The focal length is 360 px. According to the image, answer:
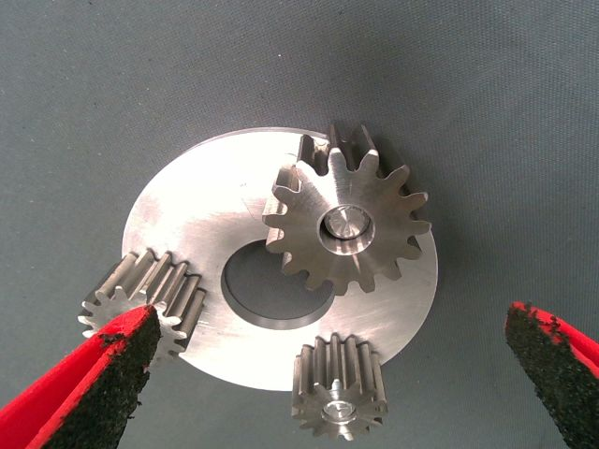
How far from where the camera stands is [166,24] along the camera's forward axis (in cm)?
11.3

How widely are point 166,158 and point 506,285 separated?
153 mm

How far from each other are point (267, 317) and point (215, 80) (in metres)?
0.107

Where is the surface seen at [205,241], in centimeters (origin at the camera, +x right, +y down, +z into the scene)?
(-4.0, 0.9, 14.3)

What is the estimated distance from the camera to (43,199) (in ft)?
0.474

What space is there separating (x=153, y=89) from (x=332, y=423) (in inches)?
5.96

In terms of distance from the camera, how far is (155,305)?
127 millimetres

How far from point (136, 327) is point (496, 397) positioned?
195 mm

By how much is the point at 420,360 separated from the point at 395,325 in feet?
0.119

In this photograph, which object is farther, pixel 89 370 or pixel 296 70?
pixel 296 70

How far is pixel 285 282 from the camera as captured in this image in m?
0.160

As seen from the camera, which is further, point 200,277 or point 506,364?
point 506,364

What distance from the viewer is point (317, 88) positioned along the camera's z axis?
0.121 m

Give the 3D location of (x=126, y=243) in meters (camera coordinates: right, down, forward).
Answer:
(-0.072, 0.010, 0.144)

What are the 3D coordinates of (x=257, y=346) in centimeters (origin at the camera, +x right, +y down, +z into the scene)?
(-2.2, 6.0, 17.0)

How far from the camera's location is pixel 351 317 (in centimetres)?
16.1

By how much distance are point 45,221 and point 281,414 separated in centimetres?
15.8

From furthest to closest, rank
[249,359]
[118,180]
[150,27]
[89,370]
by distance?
[249,359], [118,180], [150,27], [89,370]

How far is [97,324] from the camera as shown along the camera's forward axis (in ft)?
0.433

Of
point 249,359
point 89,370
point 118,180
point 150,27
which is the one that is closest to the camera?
point 89,370

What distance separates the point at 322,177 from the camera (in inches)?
3.80

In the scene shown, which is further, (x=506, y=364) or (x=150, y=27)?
(x=506, y=364)

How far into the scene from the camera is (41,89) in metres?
0.124
